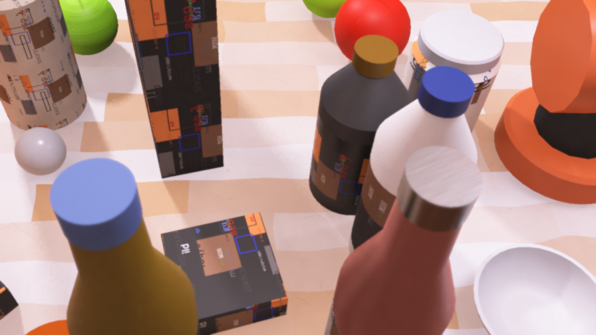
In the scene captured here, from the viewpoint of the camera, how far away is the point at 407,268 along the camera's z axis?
256 mm

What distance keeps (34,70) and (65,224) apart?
310 mm

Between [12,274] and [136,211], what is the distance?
0.28 metres

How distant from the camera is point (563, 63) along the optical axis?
17.80 inches

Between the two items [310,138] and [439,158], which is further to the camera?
[310,138]

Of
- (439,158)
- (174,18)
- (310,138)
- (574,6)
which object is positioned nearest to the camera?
(439,158)

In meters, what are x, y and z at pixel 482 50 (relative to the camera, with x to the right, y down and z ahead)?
(0.150, -0.095, 0.483)

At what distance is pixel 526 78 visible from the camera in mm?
623

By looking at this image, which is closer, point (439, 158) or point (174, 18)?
point (439, 158)

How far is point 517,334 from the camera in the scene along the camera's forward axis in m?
0.43

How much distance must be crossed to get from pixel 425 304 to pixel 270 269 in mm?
176

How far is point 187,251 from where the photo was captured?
1.417ft

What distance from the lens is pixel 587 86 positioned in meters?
0.43

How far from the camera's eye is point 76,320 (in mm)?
263

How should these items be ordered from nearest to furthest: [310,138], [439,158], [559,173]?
[439,158], [559,173], [310,138]

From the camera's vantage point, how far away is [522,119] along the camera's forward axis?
533 millimetres

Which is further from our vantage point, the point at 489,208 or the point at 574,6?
the point at 489,208

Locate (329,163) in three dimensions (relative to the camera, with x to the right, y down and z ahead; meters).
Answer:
(0.024, -0.003, 0.457)

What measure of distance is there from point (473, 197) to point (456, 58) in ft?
0.91

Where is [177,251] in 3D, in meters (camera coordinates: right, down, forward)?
(-0.087, 0.061, 0.431)

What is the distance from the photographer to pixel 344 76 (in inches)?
16.47

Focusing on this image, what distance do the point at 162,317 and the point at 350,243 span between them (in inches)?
9.05

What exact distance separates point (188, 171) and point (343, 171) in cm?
14.0
